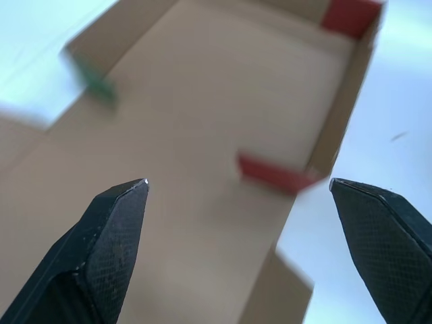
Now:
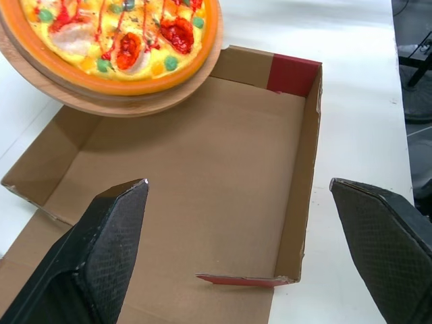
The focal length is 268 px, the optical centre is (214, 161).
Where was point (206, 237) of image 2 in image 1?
[238, 142]
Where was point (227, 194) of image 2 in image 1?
[264, 110]
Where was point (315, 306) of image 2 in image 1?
[330, 217]
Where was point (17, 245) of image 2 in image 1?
[64, 116]
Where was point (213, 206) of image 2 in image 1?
[249, 118]
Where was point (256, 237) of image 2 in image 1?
[285, 152]
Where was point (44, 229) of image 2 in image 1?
[90, 107]
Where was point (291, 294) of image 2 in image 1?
[309, 204]
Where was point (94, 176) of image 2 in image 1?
[140, 71]
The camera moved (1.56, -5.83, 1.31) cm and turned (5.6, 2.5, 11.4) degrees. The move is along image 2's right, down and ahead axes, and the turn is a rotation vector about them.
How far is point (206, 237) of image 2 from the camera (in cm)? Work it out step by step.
Same point in image 1: (238, 142)
Lens distortion: small
With the camera's turn undone = (238, 142) rotated by (-5.6, -2.5, -11.4) degrees = (225, 165)
Disparity in y = 165 − 237 = -72 px
Pixels from centre = 165 − 161 = 4 px
Depth = (focal length × move down − pixels from centre × move ahead) ÷ disparity = (268 × (-5.83) − 4 × 1.31) ÷ (-72) = (-1562.44 − 5.24) ÷ (-72) = -1567.68 ÷ (-72) = 21.8 cm
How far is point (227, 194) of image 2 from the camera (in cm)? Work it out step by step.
Same point in image 1: (264, 110)
Lens distortion: small
With the camera's turn undone = (264, 110) rotated by (-5.6, -2.5, -11.4) degrees = (243, 129)
Disparity in y = 129 − 194 = -65 px
Pixels from centre = 129 − 161 = -32 px
Depth = (focal length × move down − pixels from centre × move ahead) ÷ disparity = (268 × (-5.83) − (-32) × 1.31) ÷ (-65) = (-1562.44 − (-41.92)) ÷ (-65) = -1520.52 ÷ (-65) = 23.4 cm
